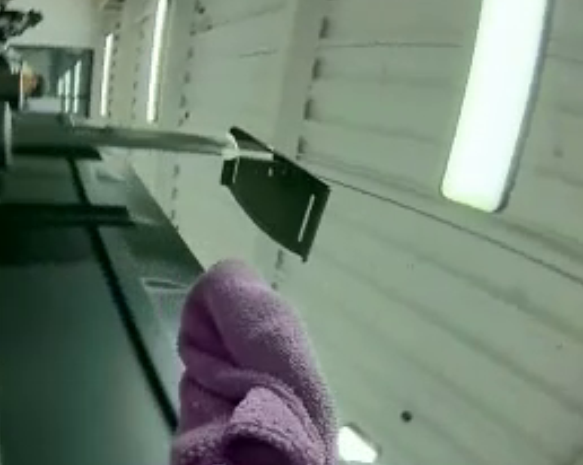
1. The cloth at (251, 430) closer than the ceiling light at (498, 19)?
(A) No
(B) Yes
(B) Yes
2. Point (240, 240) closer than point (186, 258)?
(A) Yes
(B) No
(B) No
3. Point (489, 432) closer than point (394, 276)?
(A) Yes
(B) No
(A) Yes
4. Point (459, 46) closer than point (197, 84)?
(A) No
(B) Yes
(B) Yes
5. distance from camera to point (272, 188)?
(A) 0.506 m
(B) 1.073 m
(A) 0.506 m
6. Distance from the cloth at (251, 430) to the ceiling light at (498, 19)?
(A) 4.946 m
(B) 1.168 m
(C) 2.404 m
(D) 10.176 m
(B) 1.168 m
